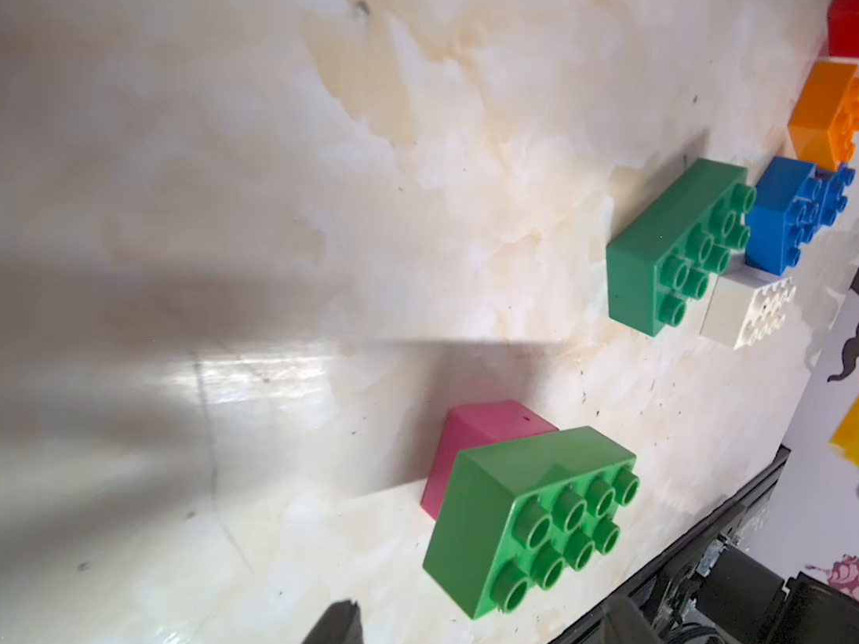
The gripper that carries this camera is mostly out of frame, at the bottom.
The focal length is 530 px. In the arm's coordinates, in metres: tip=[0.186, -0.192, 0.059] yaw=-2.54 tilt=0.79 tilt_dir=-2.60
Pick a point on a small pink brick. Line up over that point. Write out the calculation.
Small pink brick: pixel (481, 424)
Spot straight below the gripper: (330, 491)
Error right in the picture ≈ 0.040 m
Error up in the picture ≈ 0.000 m
Picture right, in the arm's axes = (cos(yaw), sin(yaw)) = (cos(-2.54), sin(-2.54)) = (-0.824, -0.566)
Picture up, in the arm's axes = (-sin(yaw), cos(yaw)) = (0.566, -0.824)
Move = error right × picture right + error up × picture up = 0.040 × (-0.824, -0.566) + 0.000 × (0.566, -0.824) = (-0.033, -0.023) m
Target = tip + move = (0.186, -0.192) + (-0.033, -0.023) = (0.153, -0.215) m
Length of the move = √((-0.033)² + (-0.023)²) = 0.040 m
Lined up before the move (within 0.02 m)? 0.040 ≥ 0.02, so no
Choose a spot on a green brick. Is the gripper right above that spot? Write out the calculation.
Green brick: pixel (539, 493)
Spot straight below the gripper: (330, 491)
Error right in the picture ≈ 0.031 m
Error up in the picture ≈ 0.003 m
Picture right, in the arm's axes = (cos(yaw), sin(yaw)) = (cos(-2.54), sin(-2.54)) = (-0.824, -0.566)
Picture up, in the arm's axes = (-sin(yaw), cos(yaw)) = (0.566, -0.824)
Move = error right × picture right + error up × picture up = 0.031 × (-0.824, -0.566) + 0.003 × (0.566, -0.824) = (-0.024, -0.020) m
Target = tip + move = (0.186, -0.192) + (-0.024, -0.020) = (0.162, -0.212) m
Length of the move = √((-0.024)² + (-0.020)²) = 0.031 m
Lined up (within 0.02 m)? 0.031 ≥ 0.02, so no
